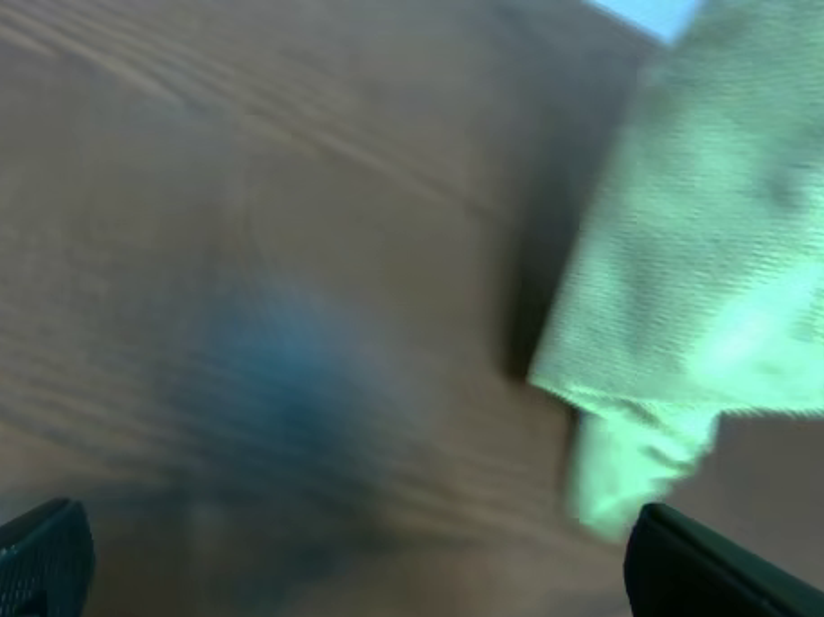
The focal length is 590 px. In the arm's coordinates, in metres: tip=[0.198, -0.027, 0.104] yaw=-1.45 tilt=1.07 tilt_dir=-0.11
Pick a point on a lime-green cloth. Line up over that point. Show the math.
Lime-green cloth: pixel (731, 231)
Going straight down, the gripper lands at: (207, 610)
Error right in the picture ~ 0.143 m
Error up in the picture ~ 0.114 m
Picture right, in the arm's axes = (cos(yaw), sin(yaw)) = (cos(-1.45), sin(-1.45)) = (0.121, -0.993)
Picture up, in the arm's axes = (-sin(yaw), cos(yaw)) = (0.993, 0.121)
Move = error right * picture right + error up * picture up = 0.143 * (0.121, -0.993) + 0.114 * (0.993, 0.121) = (0.131, -0.128) m
New position = tip + move = (0.198, -0.027) + (0.131, -0.128) = (0.329, -0.155) m
Length of the move = sqrt(0.131**2 + (-0.128)**2) = 0.183 m
Lined up already (within 0.02 m)? 0.183 >= 0.02, so no
